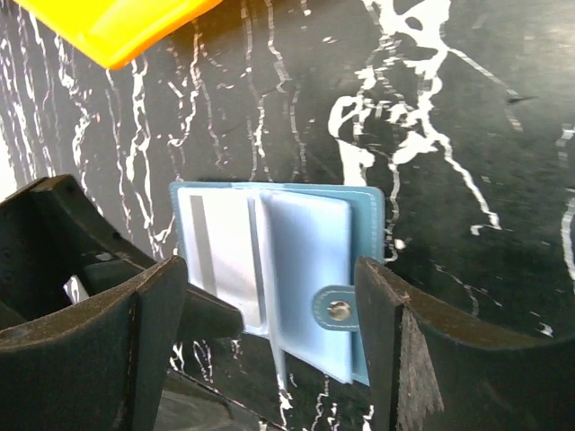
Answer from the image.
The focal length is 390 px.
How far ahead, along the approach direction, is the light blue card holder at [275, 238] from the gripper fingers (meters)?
0.053 meters.
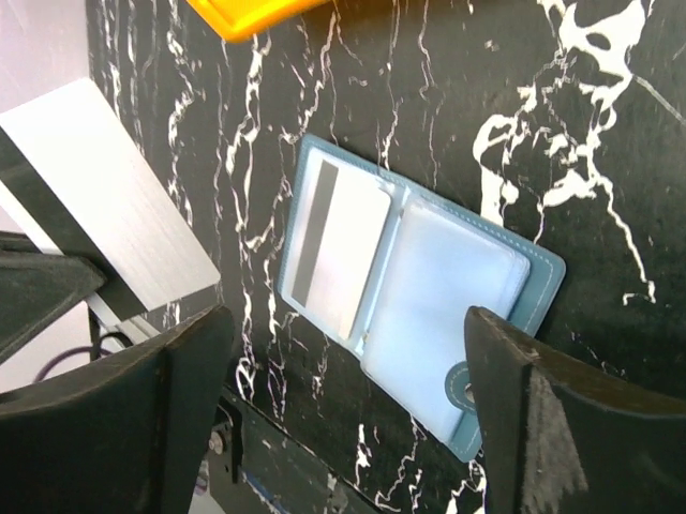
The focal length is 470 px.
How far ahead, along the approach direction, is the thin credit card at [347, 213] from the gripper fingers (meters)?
0.087 meters.
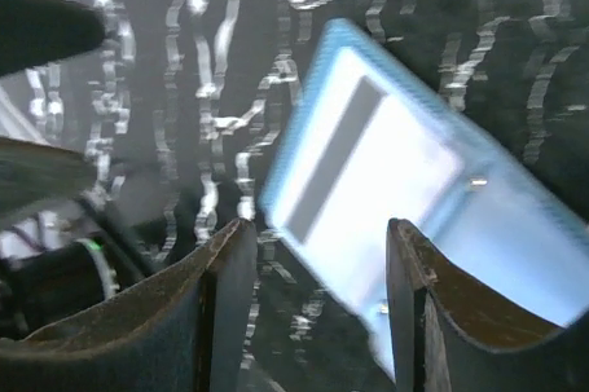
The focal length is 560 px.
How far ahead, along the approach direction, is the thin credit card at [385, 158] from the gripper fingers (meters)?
0.048 meters.
